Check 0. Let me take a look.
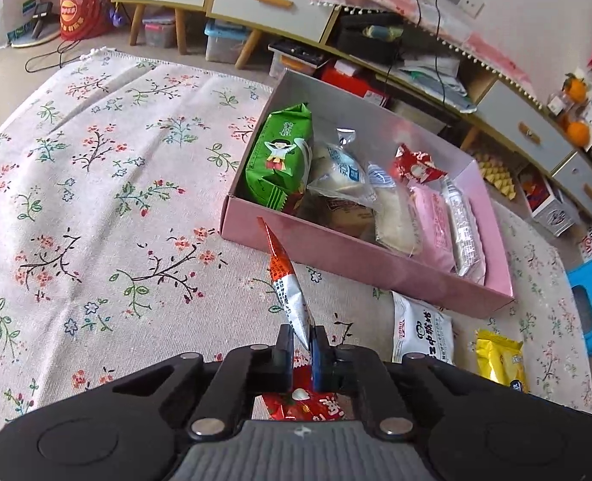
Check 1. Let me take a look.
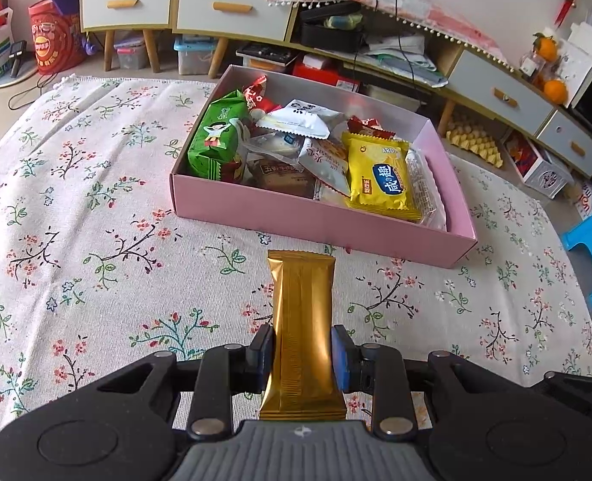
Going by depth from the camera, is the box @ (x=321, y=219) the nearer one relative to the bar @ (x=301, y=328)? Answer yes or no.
No.
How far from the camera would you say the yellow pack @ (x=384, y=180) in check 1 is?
Roughly 247 millimeters.
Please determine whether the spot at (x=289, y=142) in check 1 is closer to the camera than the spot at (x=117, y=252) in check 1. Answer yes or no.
No.
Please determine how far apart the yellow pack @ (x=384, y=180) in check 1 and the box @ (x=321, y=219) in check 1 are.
Straight line: 64 millimeters.
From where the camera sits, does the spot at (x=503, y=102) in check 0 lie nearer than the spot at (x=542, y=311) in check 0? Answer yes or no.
No.
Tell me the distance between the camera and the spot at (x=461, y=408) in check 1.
59 millimeters, roughly.
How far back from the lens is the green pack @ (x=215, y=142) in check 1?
About 215 millimeters.
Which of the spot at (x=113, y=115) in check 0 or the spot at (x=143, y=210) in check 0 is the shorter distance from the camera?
It's the spot at (x=143, y=210) in check 0.
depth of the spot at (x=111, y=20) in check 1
757 millimeters.
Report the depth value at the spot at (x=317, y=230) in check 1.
Roughly 240 millimeters.
